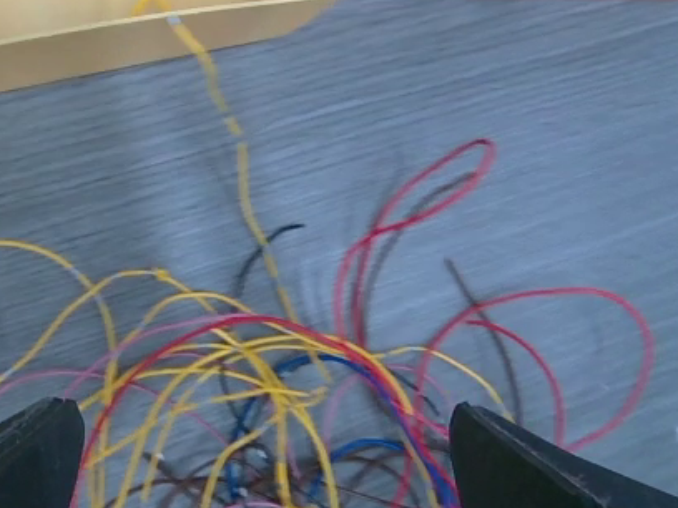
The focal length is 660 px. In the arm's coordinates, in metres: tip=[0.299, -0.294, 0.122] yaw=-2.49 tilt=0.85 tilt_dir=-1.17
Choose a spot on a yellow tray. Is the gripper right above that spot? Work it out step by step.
Yellow tray: pixel (39, 9)
Going straight down, the gripper lands at: (194, 374)
Error right in the picture ≈ -0.052 m
Error up in the picture ≈ 0.124 m
Picture right, in the arm's axes = (cos(yaw), sin(yaw)) = (cos(-2.49), sin(-2.49)) = (-0.795, -0.606)
Picture up, in the arm's axes = (-sin(yaw), cos(yaw)) = (0.606, -0.795)
Move = error right × picture right + error up × picture up = -0.052 × (-0.795, -0.606) + 0.124 × (0.606, -0.795) = (0.116, -0.067) m
Goal = tip + move = (0.299, -0.294) + (0.116, -0.067) = (0.415, -0.361) m
Length of the move = √(0.116² + (-0.067)²) = 0.134 m
Lined up (within 0.02 m)? 0.134 ≥ 0.02, so no
